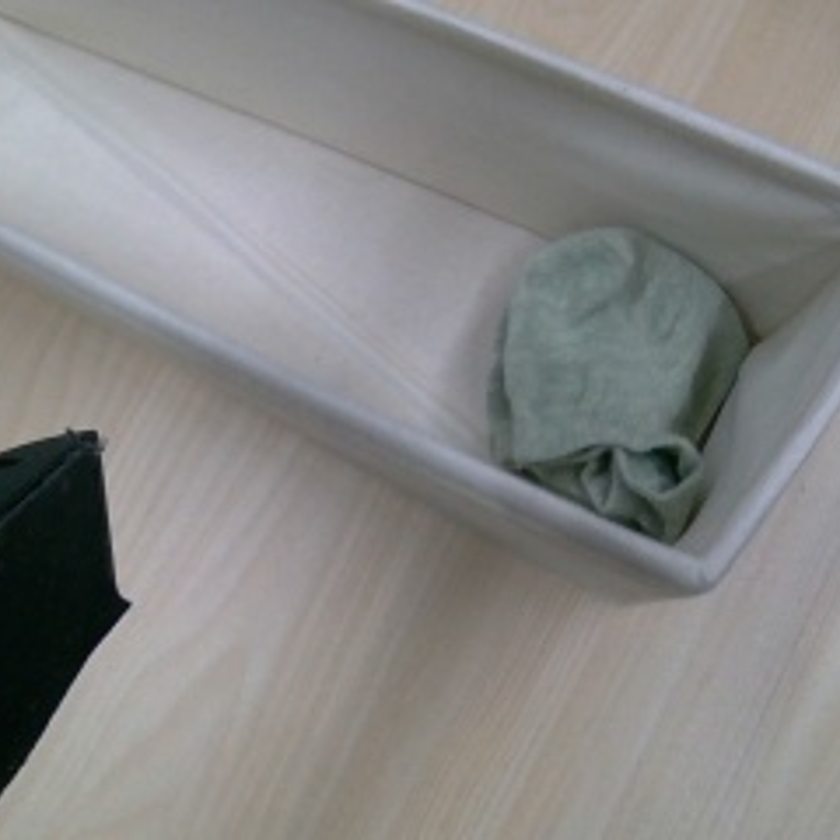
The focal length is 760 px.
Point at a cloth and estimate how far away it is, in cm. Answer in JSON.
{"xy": [621, 344], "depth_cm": 21.9}
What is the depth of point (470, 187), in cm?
26.9
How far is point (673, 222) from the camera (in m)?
0.217
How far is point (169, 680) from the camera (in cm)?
26.6
